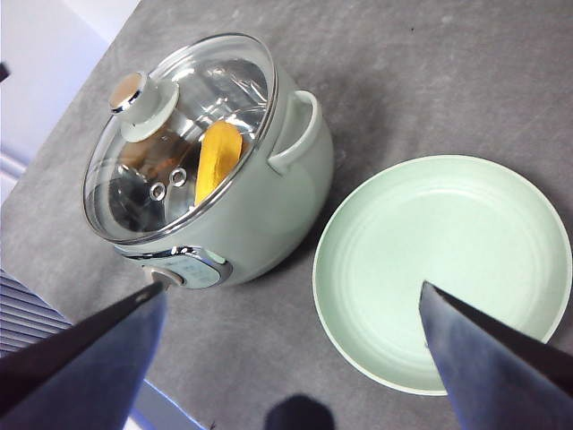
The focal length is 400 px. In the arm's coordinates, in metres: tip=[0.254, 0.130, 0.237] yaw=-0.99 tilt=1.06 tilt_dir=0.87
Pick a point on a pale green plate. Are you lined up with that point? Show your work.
Pale green plate: pixel (454, 221)
Going straight down, the gripper lands at: (429, 410)
Gap right in the image ≈ 0.051 m
Gap up in the image ≈ 0.140 m
Image right, in the arm's axes = (cos(yaw), sin(yaw)) = (cos(-0.99), sin(-0.99)) = (0.549, -0.836)
Image up, in the arm's axes = (-sin(yaw), cos(yaw)) = (0.836, 0.549)
Move = gap right * image right + gap up * image up = 0.051 * (0.549, -0.836) + 0.140 * (0.836, 0.549) = (0.145, 0.034) m
New position = tip + move = (0.254, 0.130) + (0.145, 0.034) = (0.399, 0.164) m
Length of the move = sqrt(0.145^2 + 0.034^2) = 0.149 m
Lined up (within 0.02 m)? 0.149 >= 0.02, so no
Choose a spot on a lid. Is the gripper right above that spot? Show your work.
Lid: pixel (218, 80)
Going straight down, the gripper lands at: (429, 410)
Gap right in the image ≈ -0.140 m
Gap up in the image ≈ 0.315 m
Image right, in the arm's axes = (cos(yaw), sin(yaw)) = (cos(-0.99), sin(-0.99)) = (0.549, -0.836)
Image up, in the arm's axes = (-sin(yaw), cos(yaw)) = (0.836, 0.549)
Move = gap right * image right + gap up * image up = -0.140 * (0.549, -0.836) + 0.315 * (0.836, 0.549) = (0.186, 0.290) m
New position = tip + move = (0.254, 0.130) + (0.186, 0.290) = (0.440, 0.420) m
Length of the move = sqrt(0.186^2 + 0.290^2) = 0.345 m
Lined up (within 0.02 m)? 0.345 >= 0.02, so no
